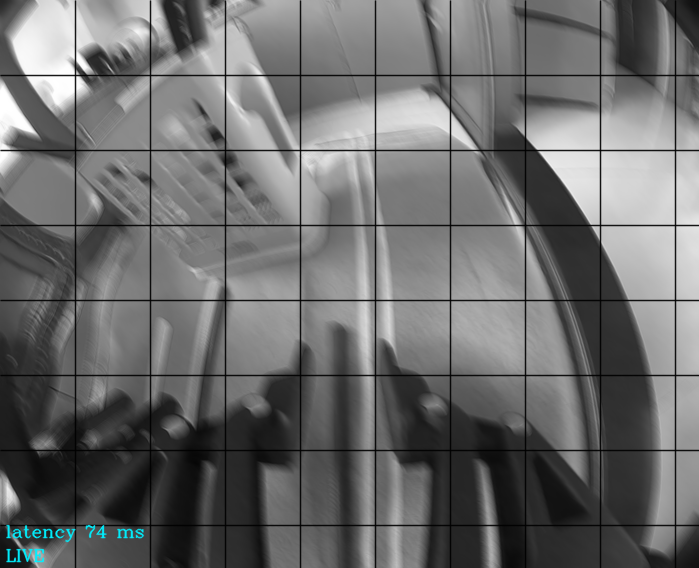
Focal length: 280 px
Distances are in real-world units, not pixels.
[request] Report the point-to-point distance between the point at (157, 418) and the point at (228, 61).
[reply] roughly 20.3 centimeters
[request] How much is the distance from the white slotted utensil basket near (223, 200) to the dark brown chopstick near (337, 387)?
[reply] roughly 12.9 centimeters
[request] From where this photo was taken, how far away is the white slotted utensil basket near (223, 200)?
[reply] roughly 15.6 centimeters
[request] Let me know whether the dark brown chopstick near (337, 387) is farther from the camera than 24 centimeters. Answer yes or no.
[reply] no
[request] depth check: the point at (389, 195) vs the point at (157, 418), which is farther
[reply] the point at (389, 195)
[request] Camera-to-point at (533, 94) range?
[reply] roughly 90.5 centimeters
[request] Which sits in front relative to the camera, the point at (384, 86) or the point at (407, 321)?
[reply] the point at (407, 321)
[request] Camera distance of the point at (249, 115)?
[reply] roughly 11.9 centimeters
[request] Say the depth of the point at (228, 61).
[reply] roughly 9.8 centimeters
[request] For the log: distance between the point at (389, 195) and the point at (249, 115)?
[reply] roughly 11.0 centimeters
